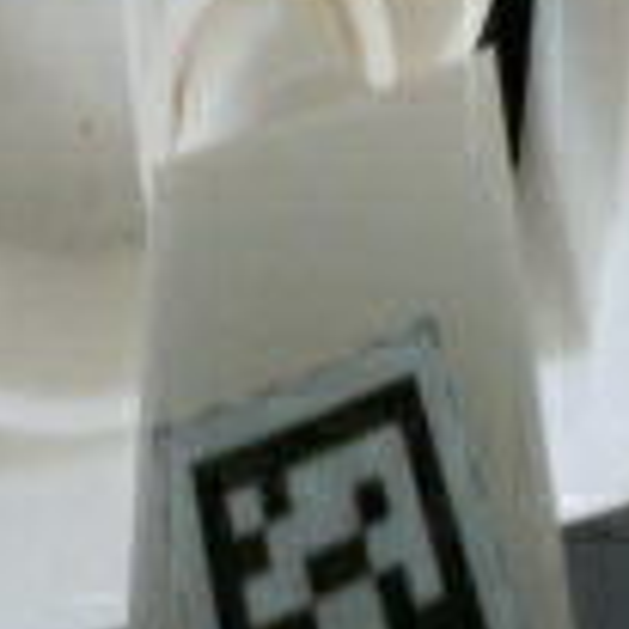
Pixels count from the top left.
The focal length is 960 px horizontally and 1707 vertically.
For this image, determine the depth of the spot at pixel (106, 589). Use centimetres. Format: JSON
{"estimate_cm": 13.5}
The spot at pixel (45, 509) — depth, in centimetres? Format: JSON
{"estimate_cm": 12.8}
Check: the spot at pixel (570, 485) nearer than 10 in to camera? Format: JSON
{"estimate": true}
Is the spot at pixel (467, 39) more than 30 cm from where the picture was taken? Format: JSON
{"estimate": false}
